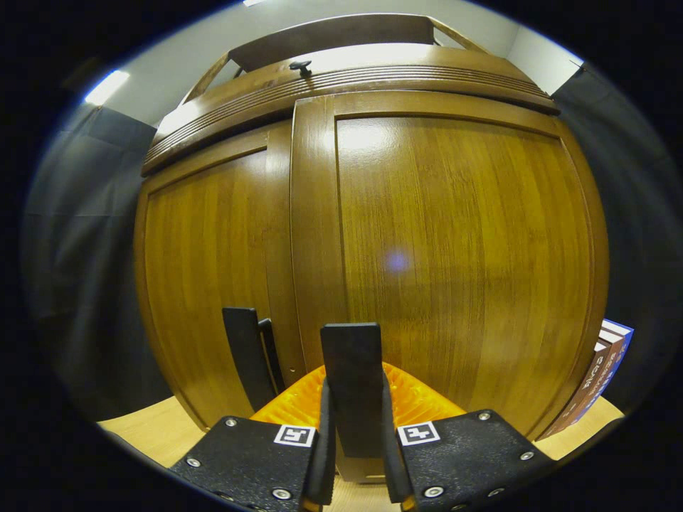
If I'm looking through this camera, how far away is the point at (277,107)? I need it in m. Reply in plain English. The depth at the point at (277,107) is 0.17 metres.
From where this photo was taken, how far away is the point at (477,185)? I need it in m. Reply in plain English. The point at (477,185) appears at a camera distance of 0.14 metres.
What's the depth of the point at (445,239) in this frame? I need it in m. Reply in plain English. Looking through the camera, the point at (445,239) is about 0.14 metres away.
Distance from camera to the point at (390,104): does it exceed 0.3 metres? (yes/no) no
